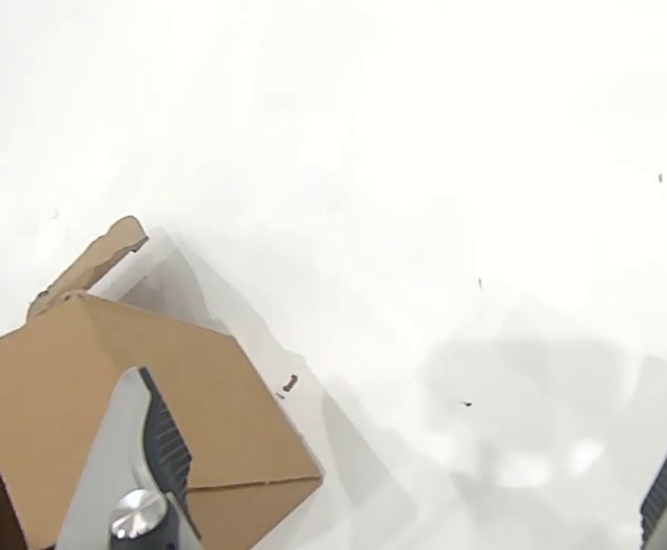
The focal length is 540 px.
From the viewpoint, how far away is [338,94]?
26.5cm

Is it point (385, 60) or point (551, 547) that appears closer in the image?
point (551, 547)

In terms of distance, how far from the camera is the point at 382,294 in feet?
0.731

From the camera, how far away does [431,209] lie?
0.741 feet

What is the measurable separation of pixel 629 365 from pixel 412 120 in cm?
13.8

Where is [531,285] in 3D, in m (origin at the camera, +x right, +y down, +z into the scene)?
(0.078, 0.004, 0.198)

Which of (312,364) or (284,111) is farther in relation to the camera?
(284,111)

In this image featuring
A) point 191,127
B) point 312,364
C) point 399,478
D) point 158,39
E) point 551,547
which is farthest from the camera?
point 158,39

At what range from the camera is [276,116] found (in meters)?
0.277

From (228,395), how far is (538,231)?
133 millimetres

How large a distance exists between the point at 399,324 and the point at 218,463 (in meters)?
0.090

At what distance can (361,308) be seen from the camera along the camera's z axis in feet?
0.738

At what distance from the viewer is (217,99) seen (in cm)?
29.7

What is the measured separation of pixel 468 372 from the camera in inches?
7.77

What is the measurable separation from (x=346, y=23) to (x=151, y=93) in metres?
0.117

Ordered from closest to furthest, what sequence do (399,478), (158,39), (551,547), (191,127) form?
1. (551,547)
2. (399,478)
3. (191,127)
4. (158,39)

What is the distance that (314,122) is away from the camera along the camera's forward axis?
0.872 feet

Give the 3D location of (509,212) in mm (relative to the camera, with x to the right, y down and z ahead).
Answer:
(72, -24, 211)

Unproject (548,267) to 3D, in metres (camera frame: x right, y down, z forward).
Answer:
(0.084, -0.003, 0.197)

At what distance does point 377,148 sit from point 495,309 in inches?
3.63

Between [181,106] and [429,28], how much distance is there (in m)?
0.136

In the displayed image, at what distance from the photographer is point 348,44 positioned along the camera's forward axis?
27.2 cm

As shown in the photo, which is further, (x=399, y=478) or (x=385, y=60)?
(x=385, y=60)
